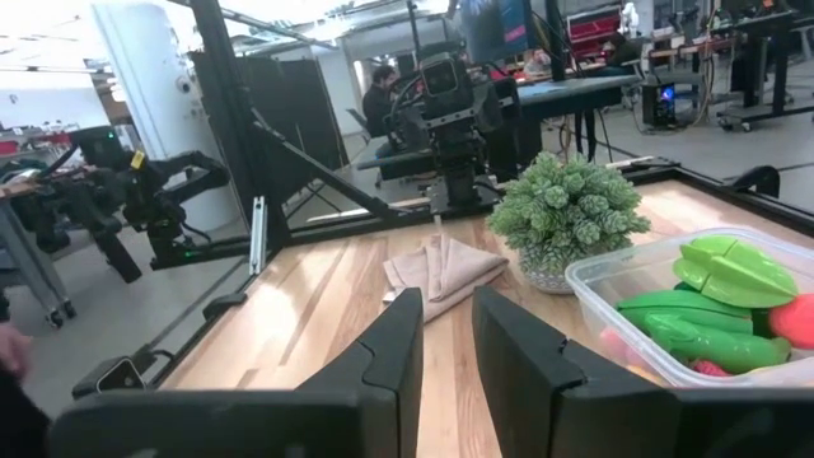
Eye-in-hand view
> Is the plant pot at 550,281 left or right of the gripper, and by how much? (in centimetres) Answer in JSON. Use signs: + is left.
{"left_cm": -13.4}
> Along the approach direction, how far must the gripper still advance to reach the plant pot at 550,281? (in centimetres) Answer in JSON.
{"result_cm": 28.3}
